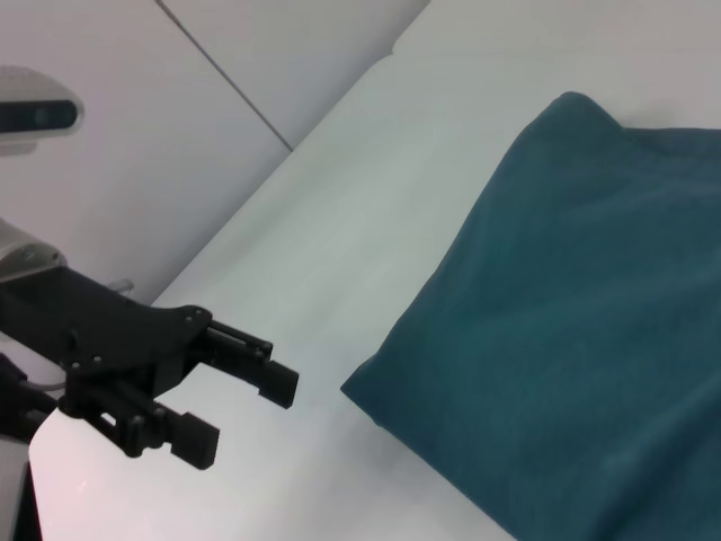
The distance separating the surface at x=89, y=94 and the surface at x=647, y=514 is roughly 24.8 in.
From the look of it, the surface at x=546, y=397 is 14.1 in from the camera.
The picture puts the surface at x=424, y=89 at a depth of 26.8 in.
